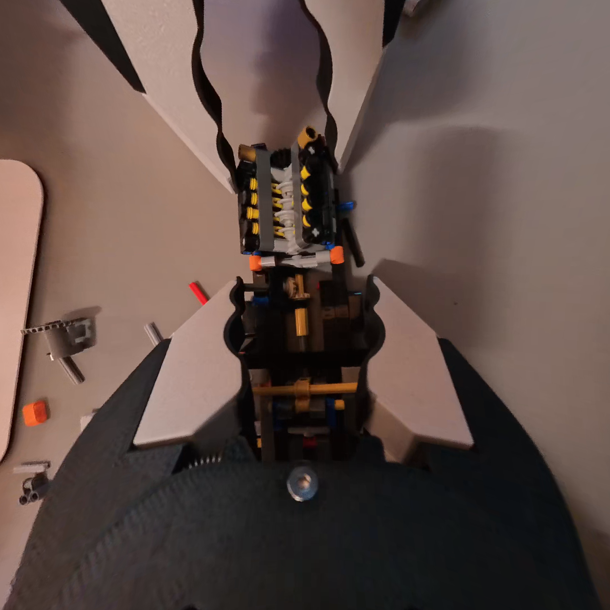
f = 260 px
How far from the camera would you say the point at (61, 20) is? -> 0.192 meters
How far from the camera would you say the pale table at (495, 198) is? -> 0.151 meters
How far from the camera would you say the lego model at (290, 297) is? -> 0.149 meters
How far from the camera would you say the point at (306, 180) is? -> 0.128 meters
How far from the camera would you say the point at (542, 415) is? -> 0.143 meters
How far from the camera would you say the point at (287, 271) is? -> 0.156 meters
